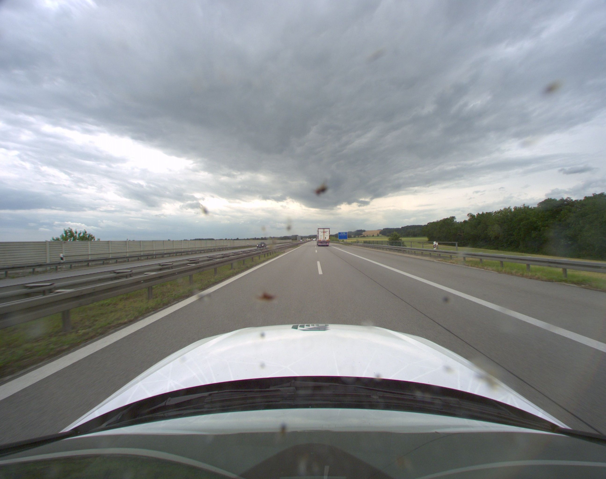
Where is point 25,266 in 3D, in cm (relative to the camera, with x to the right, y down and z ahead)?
(-1813, 183, 1457)

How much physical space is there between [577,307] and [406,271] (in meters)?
5.83

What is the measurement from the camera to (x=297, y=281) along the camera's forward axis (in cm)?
829

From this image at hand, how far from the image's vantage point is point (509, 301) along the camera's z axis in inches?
216

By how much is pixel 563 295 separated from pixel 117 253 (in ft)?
101

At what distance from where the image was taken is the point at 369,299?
5.69m

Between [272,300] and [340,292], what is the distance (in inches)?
77.7

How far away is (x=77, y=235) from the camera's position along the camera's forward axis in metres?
24.0

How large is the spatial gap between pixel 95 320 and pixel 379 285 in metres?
7.15

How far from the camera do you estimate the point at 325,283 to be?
796 cm

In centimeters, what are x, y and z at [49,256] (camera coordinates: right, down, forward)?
(-1932, 137, 1698)

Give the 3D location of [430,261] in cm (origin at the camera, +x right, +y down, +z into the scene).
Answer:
(815, 154, 1501)

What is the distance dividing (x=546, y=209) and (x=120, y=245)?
117 meters

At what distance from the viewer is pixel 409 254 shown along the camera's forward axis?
2052 cm

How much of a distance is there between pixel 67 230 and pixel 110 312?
2743cm

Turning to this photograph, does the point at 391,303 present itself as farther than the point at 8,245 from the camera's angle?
No

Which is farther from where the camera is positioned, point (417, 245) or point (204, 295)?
point (417, 245)

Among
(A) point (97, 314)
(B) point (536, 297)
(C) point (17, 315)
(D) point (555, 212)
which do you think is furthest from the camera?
(D) point (555, 212)

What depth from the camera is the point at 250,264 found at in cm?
1416

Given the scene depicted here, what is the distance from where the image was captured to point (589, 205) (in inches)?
2571

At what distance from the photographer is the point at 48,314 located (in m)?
3.40

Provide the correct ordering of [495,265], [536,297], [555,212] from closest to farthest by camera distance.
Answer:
[536,297] < [495,265] < [555,212]

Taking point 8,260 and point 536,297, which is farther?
point 8,260
